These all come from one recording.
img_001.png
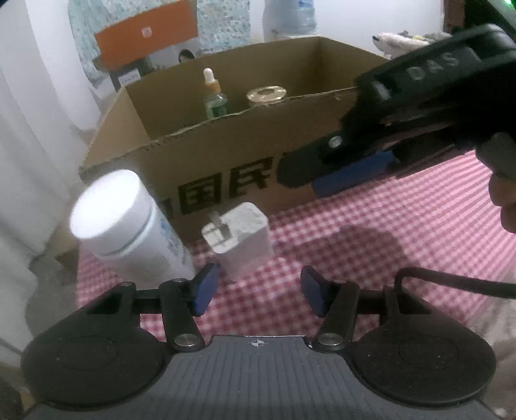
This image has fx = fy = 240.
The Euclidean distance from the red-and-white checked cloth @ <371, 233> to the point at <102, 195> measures 21.3 centimeters.
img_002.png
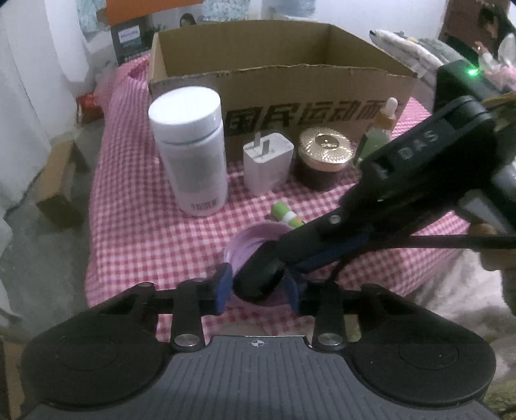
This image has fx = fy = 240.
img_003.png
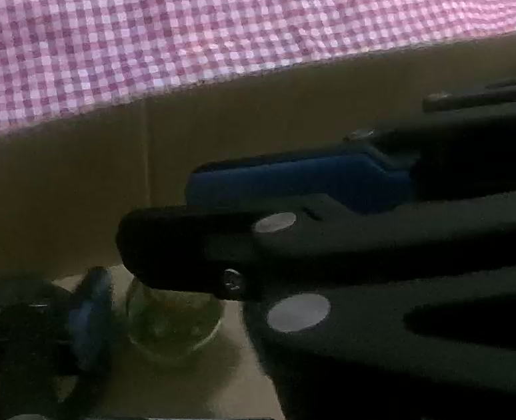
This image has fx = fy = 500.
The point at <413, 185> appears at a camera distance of 8.8 centimeters.
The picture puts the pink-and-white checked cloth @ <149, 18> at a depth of 22.1 centimeters.
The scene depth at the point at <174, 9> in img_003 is 22.5 centimeters.
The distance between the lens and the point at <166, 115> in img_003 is 11.6 centimeters.
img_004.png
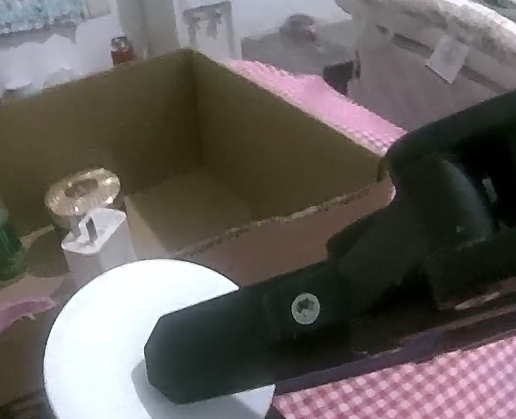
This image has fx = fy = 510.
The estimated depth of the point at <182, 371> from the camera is 9.0 centimeters.
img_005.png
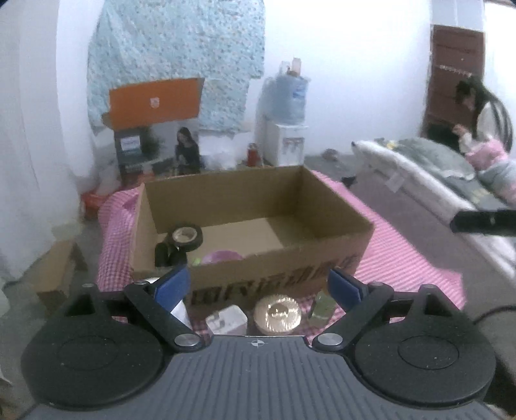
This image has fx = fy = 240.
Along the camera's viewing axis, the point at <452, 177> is 65.6 centimeters out.
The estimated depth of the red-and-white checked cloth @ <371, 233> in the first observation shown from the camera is 20.3 centimeters.
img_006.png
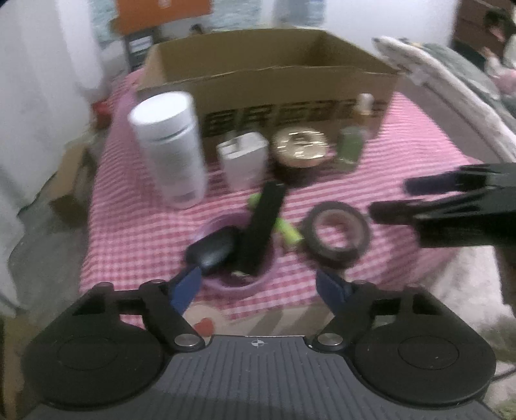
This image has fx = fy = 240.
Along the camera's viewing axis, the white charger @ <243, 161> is 23.2 centimeters out.
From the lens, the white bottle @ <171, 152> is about 18.2 centimeters away.
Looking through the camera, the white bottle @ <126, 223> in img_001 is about 11.0 centimeters away.
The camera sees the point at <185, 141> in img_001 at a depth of 13.6 centimeters.
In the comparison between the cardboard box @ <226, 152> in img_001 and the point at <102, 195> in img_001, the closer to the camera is the point at <102, 195> in img_001.
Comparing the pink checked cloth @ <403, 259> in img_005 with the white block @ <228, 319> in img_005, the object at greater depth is the pink checked cloth.
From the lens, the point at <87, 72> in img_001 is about 105.0 centimeters away.
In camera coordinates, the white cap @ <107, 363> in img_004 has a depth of 9.8 centimeters.
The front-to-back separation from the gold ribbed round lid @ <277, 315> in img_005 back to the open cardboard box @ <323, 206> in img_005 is 11.5 centimeters.
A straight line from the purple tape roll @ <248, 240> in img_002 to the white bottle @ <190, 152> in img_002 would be 8.2 centimeters long.
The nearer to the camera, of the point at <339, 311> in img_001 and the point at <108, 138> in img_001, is the point at <339, 311> in img_001.
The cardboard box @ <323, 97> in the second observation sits 21.9 centimeters from the camera.
